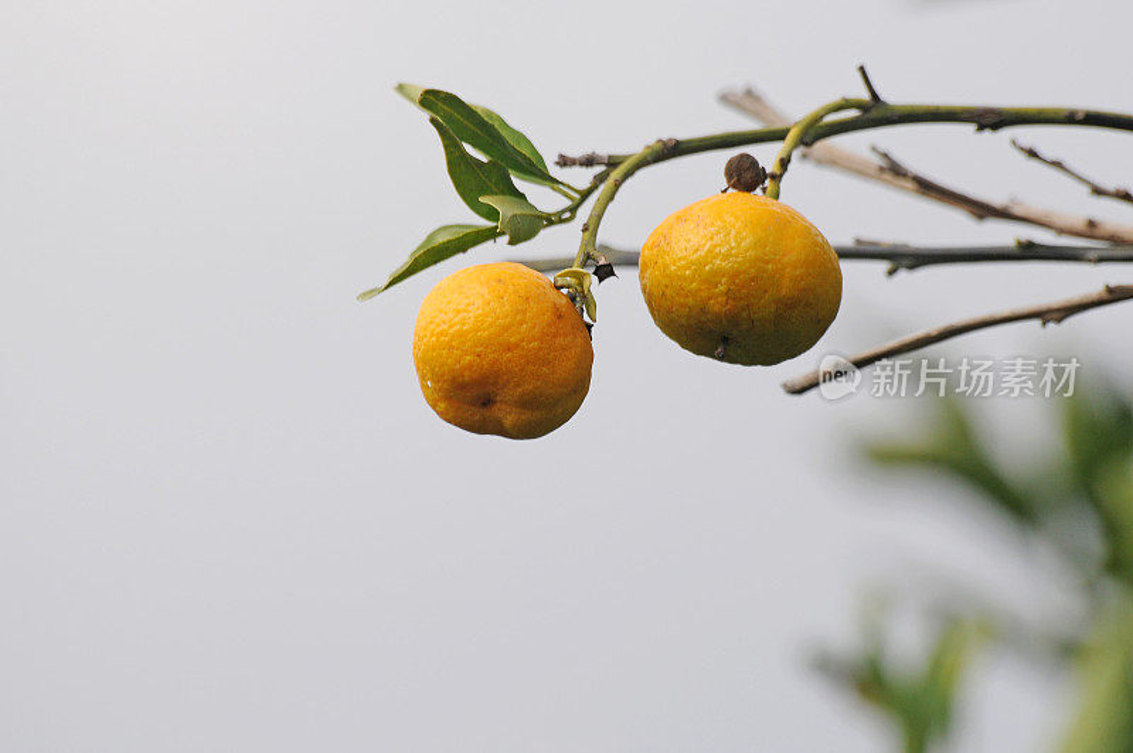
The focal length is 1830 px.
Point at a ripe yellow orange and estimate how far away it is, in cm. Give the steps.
Pixel: (741, 279)
Endpoints: (640, 259), (840, 299)
Span in pixels = sqrt((840 - 640)^2 + (299 - 259)^2) = 204 px
Real span: about 6.2 cm
Distance from the camera = focal length * real span / span in pixels = 1830 * 6.2 / 204 = 55.6 cm
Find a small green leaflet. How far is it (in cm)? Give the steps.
Pixel: (482, 132)
Endpoints: (398, 84), (561, 183)
Span in pixels = sqrt((561 - 398)^2 + (183 - 84)^2) = 191 px
Real span: about 6.2 cm
Distance from the camera = focal length * real span / span in pixels = 1830 * 6.2 / 191 = 59.4 cm
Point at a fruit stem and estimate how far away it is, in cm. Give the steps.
Pixel: (802, 135)
Endpoints: (765, 191), (849, 98)
Span in pixels = sqrt((849 - 765)^2 + (191 - 98)^2) = 125 px
Real span: about 4.0 cm
Distance from the camera = focal length * real span / span in pixels = 1830 * 4.0 / 125 = 58.6 cm
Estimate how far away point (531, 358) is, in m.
0.571
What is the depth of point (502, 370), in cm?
57.5
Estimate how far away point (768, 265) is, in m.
0.551
